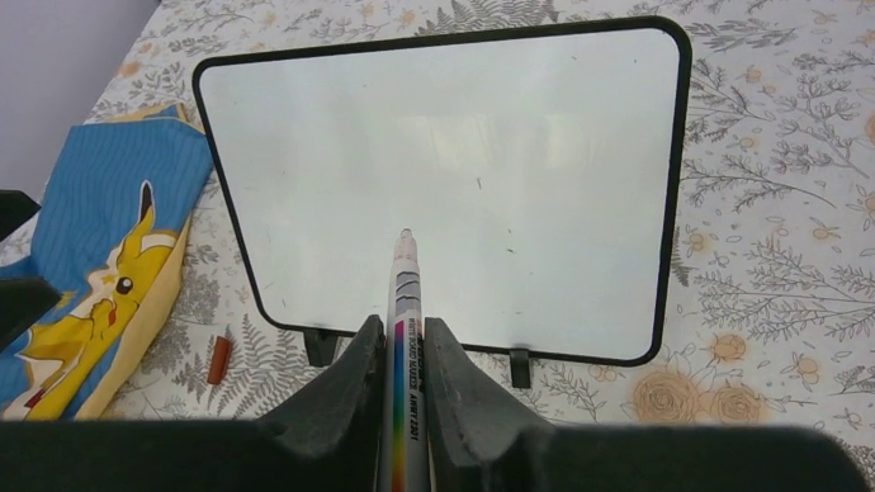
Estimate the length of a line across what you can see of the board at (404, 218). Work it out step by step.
Physical span ≈ 29.9 cm
Edge pixels: (236, 234), (678, 193)
Span in the image = √((678 − 236)² + (234 − 193)²) = 444 px
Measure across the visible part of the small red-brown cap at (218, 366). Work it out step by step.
Physical span ≈ 4.0 cm
Edge pixels: (215, 384), (224, 338)
Span in the image = √((224 − 215)² + (384 − 338)²) = 47 px
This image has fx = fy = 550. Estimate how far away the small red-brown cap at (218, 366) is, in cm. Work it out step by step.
Depth = focal length × physical span / span in the image = 550 × 4.0 / 47 = 46.8 cm
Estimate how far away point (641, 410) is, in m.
0.365
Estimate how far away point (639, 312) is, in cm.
33.5
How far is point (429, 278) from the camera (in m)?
0.375
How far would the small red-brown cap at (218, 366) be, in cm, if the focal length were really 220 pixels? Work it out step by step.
Depth = focal length × physical span / span in the image = 220 × 4.0 / 47 = 18.7 cm
